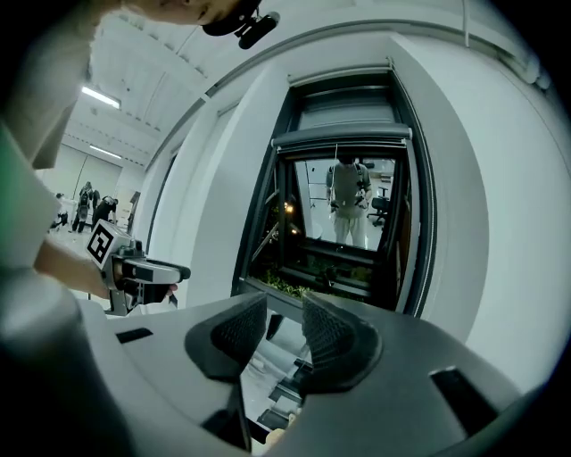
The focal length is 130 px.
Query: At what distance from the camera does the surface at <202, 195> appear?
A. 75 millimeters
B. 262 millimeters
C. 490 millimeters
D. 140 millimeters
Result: C. 490 millimeters
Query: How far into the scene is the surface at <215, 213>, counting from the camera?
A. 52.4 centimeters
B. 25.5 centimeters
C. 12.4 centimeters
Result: A. 52.4 centimeters
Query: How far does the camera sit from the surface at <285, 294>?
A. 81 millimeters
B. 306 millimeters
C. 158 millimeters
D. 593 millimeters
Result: D. 593 millimeters
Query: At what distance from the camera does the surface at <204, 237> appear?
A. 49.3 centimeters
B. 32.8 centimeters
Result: A. 49.3 centimeters
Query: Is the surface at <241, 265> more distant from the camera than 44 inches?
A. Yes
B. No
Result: B. No
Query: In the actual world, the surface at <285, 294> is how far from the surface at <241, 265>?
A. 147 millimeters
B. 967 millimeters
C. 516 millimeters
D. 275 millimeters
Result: D. 275 millimeters
